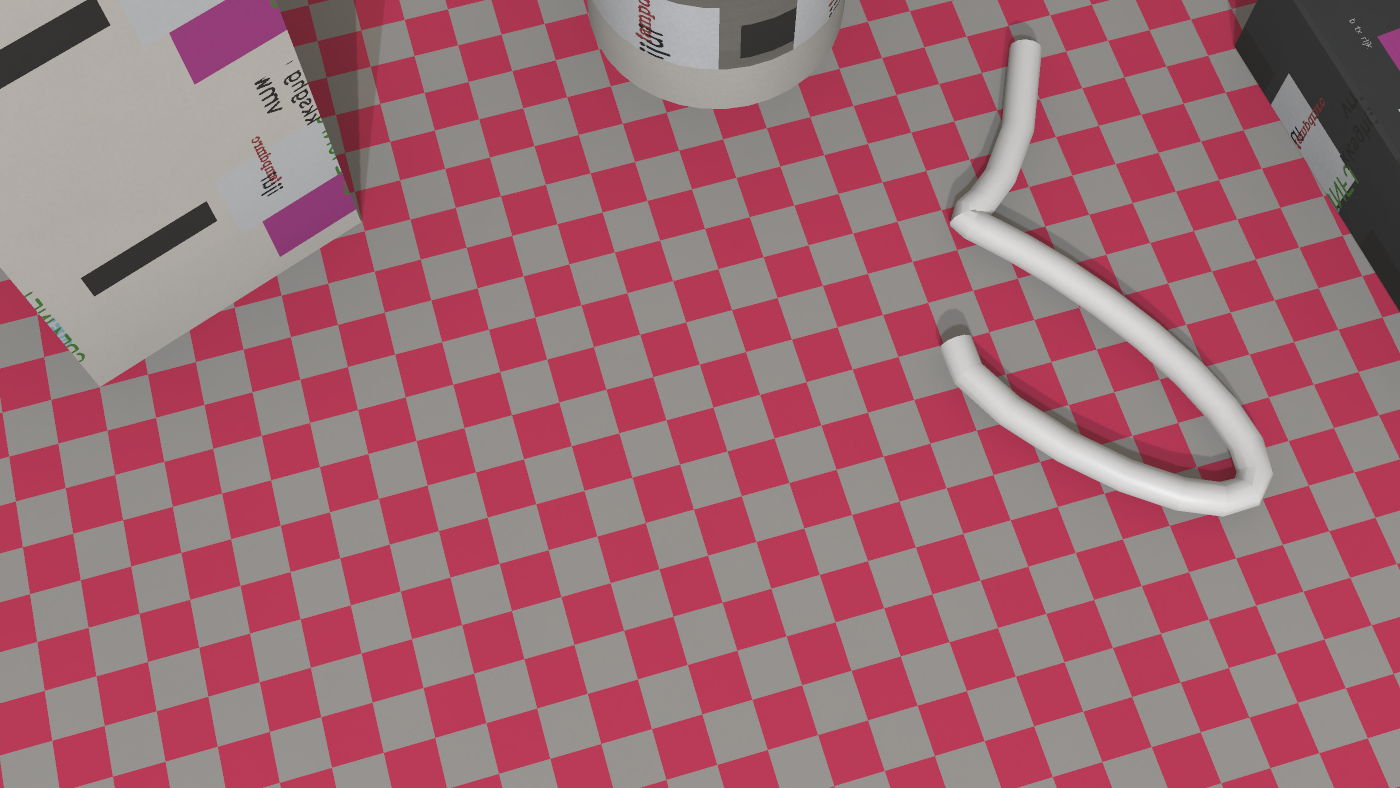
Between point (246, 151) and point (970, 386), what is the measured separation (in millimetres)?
140

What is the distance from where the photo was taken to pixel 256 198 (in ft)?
1.054

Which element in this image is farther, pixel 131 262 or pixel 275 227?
pixel 275 227

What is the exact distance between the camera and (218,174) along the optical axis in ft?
1.011

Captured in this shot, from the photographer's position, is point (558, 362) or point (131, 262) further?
point (558, 362)

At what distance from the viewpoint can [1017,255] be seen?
0.343 metres

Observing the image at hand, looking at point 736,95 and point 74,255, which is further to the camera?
point 736,95

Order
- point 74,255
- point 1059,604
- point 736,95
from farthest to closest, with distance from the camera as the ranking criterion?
point 736,95 > point 1059,604 > point 74,255

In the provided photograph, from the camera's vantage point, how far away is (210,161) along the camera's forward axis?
304 millimetres

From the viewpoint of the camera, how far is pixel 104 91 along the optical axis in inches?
10.71

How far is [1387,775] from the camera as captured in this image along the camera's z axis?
31.0cm

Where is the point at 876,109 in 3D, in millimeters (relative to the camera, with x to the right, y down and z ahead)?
(37, -59, 362)

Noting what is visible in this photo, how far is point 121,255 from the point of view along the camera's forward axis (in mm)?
309

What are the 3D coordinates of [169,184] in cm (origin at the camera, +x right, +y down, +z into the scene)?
(-9.2, -3.6, 30.1)

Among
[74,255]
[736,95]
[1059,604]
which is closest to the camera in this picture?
[74,255]

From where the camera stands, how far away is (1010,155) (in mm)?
350

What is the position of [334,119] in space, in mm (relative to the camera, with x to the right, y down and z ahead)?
(-76, -57, 361)

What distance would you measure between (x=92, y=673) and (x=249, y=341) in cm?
7.0

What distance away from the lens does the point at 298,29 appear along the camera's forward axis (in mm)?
370

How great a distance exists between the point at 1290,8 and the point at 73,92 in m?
0.226

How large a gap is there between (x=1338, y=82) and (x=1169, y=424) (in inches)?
2.88

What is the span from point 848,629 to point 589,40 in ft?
0.450

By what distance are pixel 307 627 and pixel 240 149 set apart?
87mm
